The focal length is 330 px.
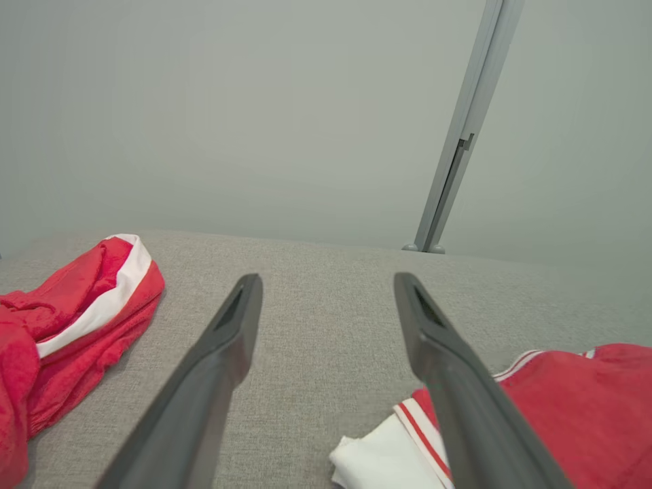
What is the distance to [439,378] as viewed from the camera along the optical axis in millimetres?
72

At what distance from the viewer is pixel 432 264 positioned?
0.45m

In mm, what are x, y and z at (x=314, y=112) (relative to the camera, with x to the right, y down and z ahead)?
(-22, -251, 647)

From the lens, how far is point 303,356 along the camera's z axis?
0.27m

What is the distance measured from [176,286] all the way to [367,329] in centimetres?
19.4

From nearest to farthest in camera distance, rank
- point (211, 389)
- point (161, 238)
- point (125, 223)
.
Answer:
point (211, 389), point (161, 238), point (125, 223)

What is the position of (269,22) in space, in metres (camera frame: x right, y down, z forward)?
(-0.094, -0.375, 0.576)

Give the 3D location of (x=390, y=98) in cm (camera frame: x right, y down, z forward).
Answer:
(12.3, -27.9, 64.2)

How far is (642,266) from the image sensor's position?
851 millimetres

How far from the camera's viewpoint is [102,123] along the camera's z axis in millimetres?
635

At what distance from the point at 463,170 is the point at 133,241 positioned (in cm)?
64.2

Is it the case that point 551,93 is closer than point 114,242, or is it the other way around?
point 114,242

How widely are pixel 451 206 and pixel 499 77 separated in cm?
27.0

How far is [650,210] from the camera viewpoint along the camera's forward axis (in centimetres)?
77.6

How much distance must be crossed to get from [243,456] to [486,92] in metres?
0.72

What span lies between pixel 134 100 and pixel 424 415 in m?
0.69

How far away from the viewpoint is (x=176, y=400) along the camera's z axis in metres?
0.06

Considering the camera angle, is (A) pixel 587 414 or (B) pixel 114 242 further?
(B) pixel 114 242

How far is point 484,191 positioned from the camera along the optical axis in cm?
75.0

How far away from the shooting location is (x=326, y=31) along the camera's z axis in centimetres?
58.6

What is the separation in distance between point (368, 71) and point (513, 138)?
1.114ft

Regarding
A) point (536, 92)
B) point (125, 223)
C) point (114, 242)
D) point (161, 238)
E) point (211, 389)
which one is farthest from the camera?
point (125, 223)

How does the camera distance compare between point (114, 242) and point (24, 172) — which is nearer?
point (114, 242)
